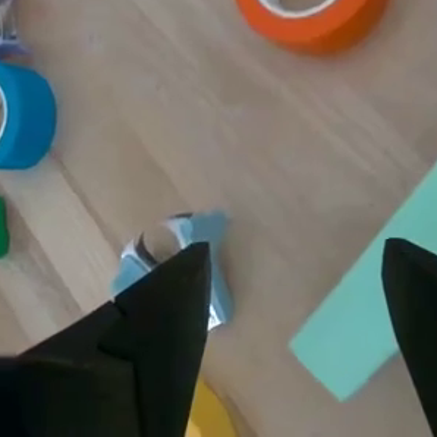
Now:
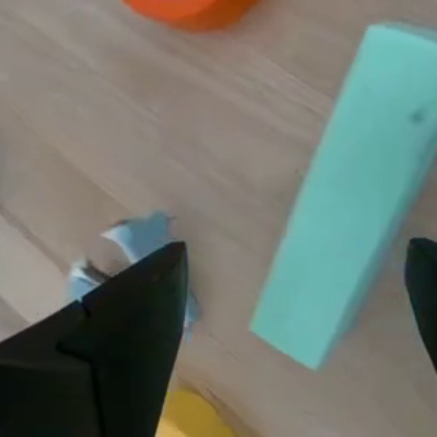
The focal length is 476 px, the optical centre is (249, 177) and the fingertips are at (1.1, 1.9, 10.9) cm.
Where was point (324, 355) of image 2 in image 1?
[355, 391]
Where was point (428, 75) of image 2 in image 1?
out of view
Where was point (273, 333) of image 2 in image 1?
[310, 359]
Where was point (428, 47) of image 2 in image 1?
out of view
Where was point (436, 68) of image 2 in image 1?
out of view
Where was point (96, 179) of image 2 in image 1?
[165, 167]
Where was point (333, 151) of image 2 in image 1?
[419, 208]
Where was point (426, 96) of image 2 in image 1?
out of view
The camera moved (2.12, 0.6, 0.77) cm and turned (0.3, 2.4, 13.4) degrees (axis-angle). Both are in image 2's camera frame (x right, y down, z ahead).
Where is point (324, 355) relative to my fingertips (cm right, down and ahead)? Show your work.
In image 1: (355, 391)
Lens distortion: small
Corrected for the turn = (355, 391) rotated by (-0.3, -2.4, -13.4) degrees = (381, 364)
Shift in x = 381 - 324 = 57 px
Pixels from centre = 381 - 249 = 132 px
Depth = (focal length * move right - pixels from centre * move ahead) / shift = (476 * 2.12 - 132 * 0.77) / 57 = (1009.12 - 101.64) / 57 = 907.48 / 57 = 15.9 cm
Right of the camera = (x - centre x) * depth / focal length = (324 - 249) * 15.9 / 476 = 2.5 cm
Down from the camera = (y - centre y) * depth / focal length = (355 - 177) * 15.9 / 476 = 5.9 cm
Offset = (right, down, depth) - fingertips = (2.5, 5.9, 15.9) - (1.1, 1.9, 10.9) = (1.4, 4.0, 5.0) cm
Between the fingers? no
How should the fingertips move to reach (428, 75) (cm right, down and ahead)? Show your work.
In image 1: out of view, so can't triangulate
Depth by eye ≈ 11.7 cm
Right of the camera = (x - centre x) * depth / focal length = (428 - 249) * 11.7 / 476 = 4.4 cm
Down from the camera = (y - centre y) * depth / focal length = (75 - 177) * 11.7 / 476 = -2.5 cm
Offset = (right, down, depth) - fingertips = (4.4, -2.5, 11.7) - (1.1, 1.9, 10.9) = (3.3, -4.4, 0.8) cm
Between the fingers? no
